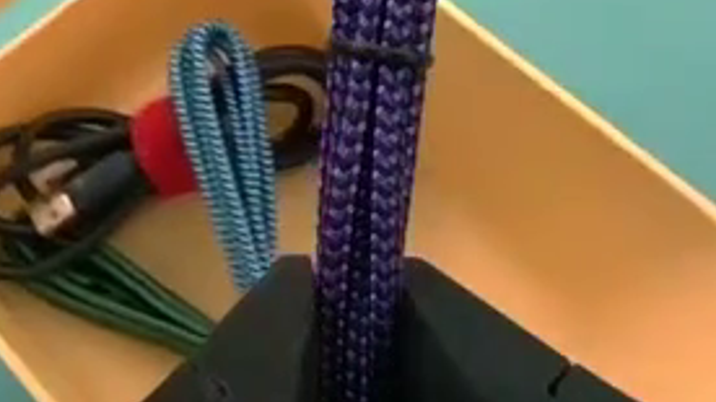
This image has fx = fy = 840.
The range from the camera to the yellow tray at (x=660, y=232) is 0.214 metres.
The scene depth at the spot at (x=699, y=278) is 0.210 metres.
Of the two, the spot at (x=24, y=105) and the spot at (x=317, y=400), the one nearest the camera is the spot at (x=317, y=400).
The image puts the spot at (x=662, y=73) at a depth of 0.308 metres.
